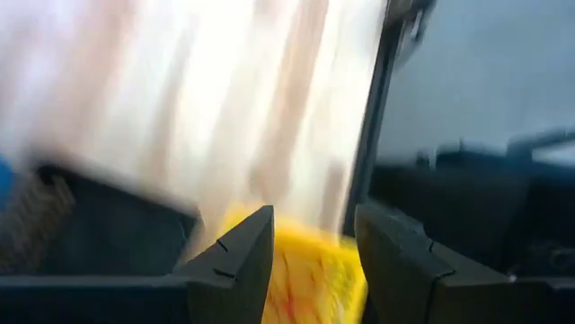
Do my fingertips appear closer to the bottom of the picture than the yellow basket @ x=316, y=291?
no
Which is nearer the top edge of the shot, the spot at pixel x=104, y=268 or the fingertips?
the fingertips
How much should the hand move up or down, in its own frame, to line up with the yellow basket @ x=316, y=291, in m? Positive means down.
0.130
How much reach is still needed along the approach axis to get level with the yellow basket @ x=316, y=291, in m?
0.099
